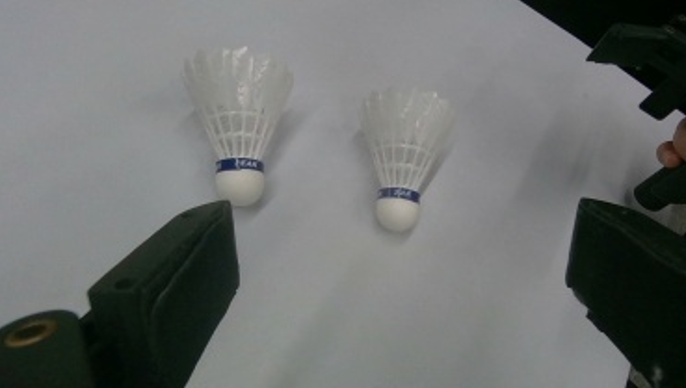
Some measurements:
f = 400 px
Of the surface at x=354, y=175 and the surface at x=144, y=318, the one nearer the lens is the surface at x=144, y=318.
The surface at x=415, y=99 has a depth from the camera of 23 cm.
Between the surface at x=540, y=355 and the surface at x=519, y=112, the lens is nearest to the surface at x=540, y=355.
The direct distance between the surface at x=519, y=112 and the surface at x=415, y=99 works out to 15 cm.
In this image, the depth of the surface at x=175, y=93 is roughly 26 cm.
